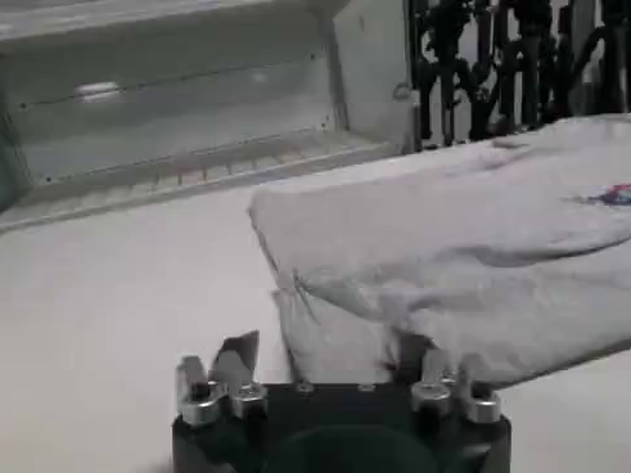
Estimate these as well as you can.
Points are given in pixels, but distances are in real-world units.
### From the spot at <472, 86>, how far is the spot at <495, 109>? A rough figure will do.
205 millimetres

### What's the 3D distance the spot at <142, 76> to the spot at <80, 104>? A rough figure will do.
180 millimetres

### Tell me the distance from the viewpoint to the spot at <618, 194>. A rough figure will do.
378 millimetres

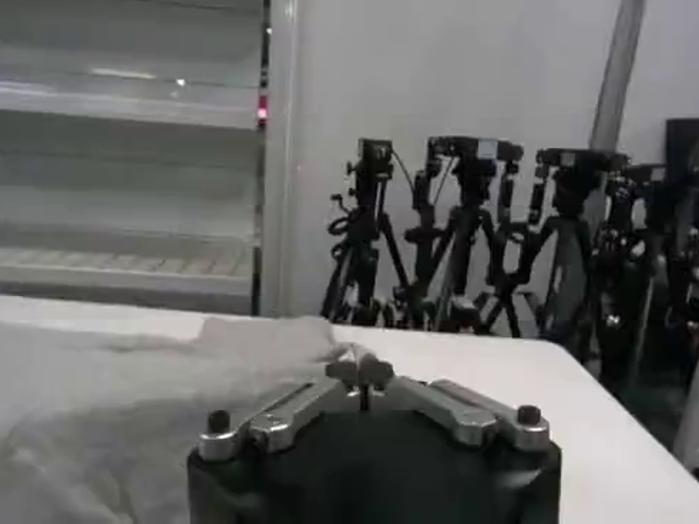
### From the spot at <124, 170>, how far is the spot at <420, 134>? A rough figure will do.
917 millimetres

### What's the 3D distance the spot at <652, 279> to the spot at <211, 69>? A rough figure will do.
1327 millimetres

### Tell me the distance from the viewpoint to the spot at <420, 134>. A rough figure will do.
1558 millimetres

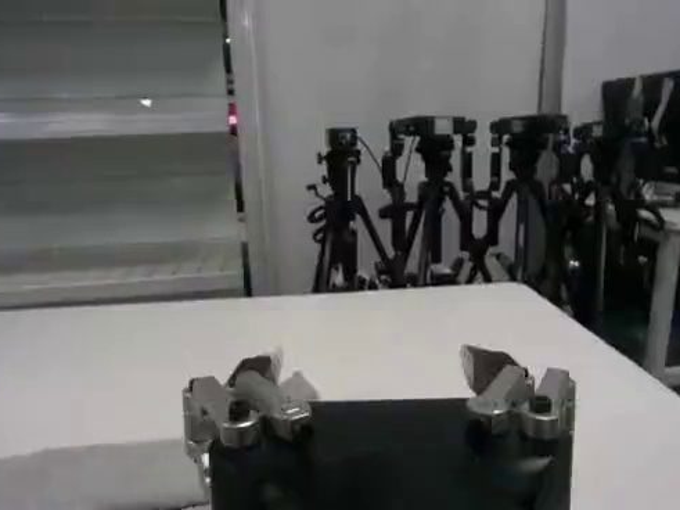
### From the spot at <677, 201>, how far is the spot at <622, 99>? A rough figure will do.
411 millimetres

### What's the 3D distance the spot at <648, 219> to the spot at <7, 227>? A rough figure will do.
1808 millimetres

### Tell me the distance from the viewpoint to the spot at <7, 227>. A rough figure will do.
1394 millimetres

